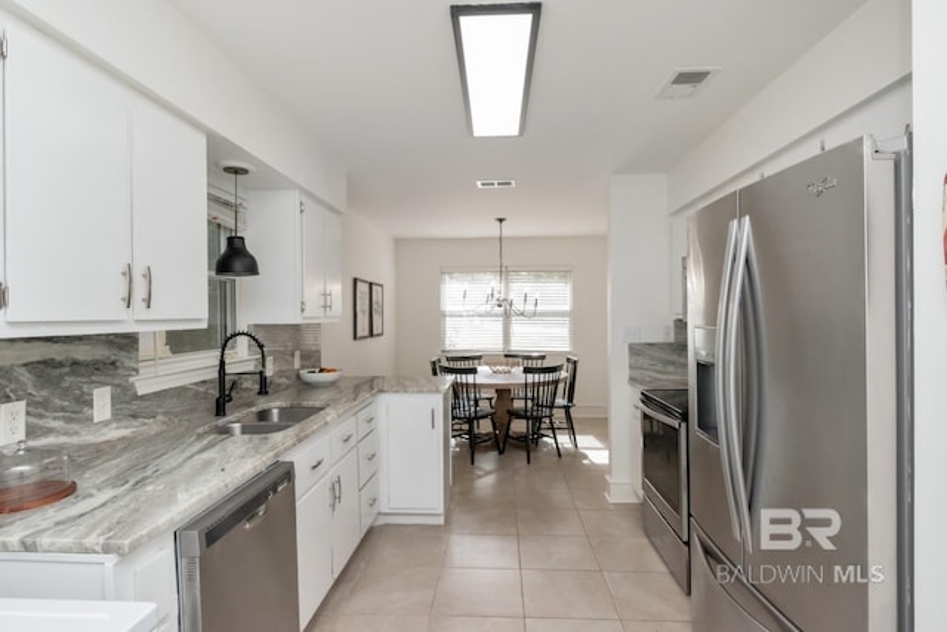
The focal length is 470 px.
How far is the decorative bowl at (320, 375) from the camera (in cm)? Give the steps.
Edges: (298, 377), (340, 377)
Actual size ≈ 29.7 cm
Apparent size = 340 - 298 = 42 px
Distance = focal length * actual size / apparent size = 470 * 29.7 / 42 = 332.4 cm
